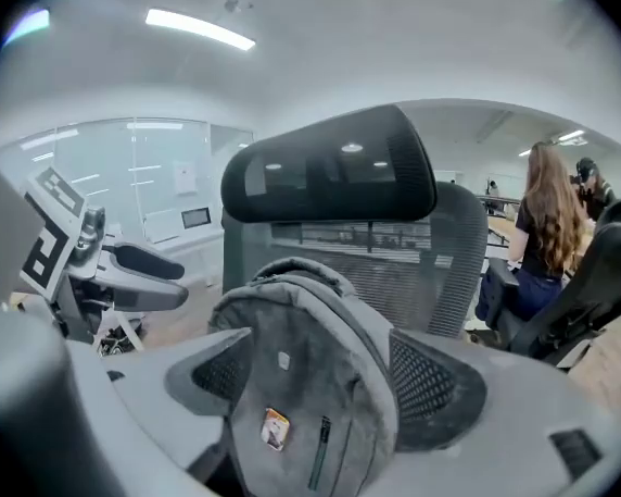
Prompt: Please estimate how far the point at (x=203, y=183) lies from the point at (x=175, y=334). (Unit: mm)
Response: approx. 2127mm

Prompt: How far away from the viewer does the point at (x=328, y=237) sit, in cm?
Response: approx. 27.2cm

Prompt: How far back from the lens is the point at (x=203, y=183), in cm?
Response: approx. 222.0cm

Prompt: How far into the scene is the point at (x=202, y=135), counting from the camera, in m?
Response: approx. 2.032m

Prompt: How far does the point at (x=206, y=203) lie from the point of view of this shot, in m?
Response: approx. 2.320m

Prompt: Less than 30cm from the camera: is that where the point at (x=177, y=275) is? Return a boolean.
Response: true

